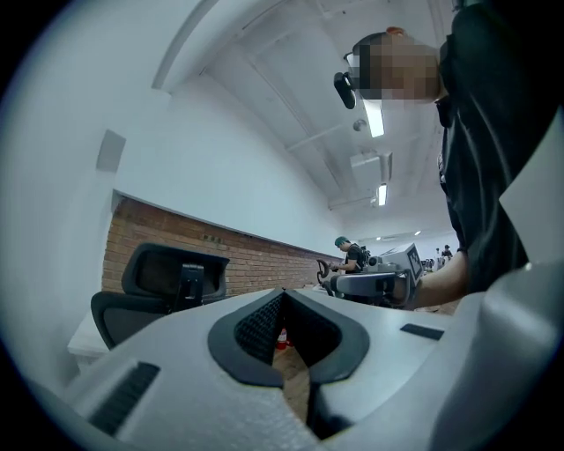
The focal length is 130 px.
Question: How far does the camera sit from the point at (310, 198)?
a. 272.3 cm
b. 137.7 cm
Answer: a

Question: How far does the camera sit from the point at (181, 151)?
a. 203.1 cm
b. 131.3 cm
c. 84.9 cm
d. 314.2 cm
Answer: c

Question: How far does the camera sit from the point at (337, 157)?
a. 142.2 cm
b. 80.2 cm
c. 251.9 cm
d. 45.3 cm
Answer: c

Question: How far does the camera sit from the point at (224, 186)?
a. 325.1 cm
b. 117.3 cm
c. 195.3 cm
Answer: b

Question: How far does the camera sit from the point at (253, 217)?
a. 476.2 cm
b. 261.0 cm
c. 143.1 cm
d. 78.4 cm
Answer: c

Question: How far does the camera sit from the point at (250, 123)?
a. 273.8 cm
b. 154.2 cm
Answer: b

